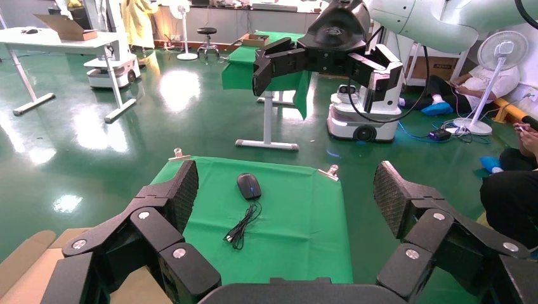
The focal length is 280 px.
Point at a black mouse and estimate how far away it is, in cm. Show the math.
Pixel: (249, 186)
Opposite edges: (243, 173), (254, 199)
Size in the image = √((254 - 243)² + (199 - 173)²) = 28 px
Actual size ≈ 8.8 cm
Distance = focal length · actual size / size in the image = 280 · 8.8 / 28 = 88.0 cm
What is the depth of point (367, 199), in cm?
189.4
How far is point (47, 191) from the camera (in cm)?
191.2
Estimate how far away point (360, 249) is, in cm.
156.6
